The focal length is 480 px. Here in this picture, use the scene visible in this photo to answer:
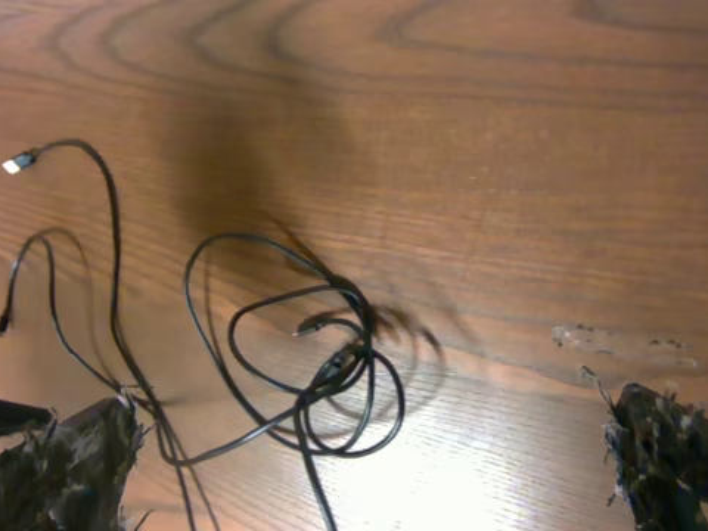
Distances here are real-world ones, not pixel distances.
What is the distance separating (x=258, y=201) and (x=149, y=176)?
0.13 metres

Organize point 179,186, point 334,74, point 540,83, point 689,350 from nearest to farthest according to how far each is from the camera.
point 689,350
point 540,83
point 334,74
point 179,186

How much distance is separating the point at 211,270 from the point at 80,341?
0.635 feet

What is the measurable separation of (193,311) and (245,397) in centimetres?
9.2

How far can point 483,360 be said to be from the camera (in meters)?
0.33

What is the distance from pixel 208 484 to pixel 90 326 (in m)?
0.21

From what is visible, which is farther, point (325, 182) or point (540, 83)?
point (325, 182)

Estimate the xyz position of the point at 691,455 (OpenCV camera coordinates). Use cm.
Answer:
(4.9, 2.8, 6.9)

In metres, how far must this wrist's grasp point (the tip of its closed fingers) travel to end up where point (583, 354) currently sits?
0.26

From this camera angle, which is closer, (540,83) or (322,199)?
(540,83)

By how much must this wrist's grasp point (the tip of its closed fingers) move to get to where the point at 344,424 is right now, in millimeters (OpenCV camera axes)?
(-8, 91, 284)

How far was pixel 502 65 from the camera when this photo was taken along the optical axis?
324mm

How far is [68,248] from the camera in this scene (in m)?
0.51

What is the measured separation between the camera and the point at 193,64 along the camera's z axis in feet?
1.43

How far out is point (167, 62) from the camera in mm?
449

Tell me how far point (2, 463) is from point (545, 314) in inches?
11.91

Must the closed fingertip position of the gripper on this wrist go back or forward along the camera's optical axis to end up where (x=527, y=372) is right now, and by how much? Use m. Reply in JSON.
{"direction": "forward", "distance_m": 0.226}

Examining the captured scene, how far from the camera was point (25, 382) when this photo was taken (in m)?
0.55

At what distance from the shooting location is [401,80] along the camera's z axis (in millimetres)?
354

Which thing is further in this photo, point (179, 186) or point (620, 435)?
point (179, 186)

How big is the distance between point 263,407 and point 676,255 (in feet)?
1.07

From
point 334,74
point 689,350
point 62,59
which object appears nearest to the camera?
point 689,350

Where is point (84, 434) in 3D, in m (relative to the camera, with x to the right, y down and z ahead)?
(-0.048, 0.030, 0.085)

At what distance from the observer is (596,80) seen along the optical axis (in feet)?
0.99

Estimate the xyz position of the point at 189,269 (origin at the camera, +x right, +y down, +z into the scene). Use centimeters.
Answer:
(-15.1, 0.3, 44.1)

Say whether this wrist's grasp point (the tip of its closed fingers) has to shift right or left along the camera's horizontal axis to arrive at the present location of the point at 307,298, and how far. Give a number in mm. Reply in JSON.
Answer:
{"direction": "left", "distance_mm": 38}

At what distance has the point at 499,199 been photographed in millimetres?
327
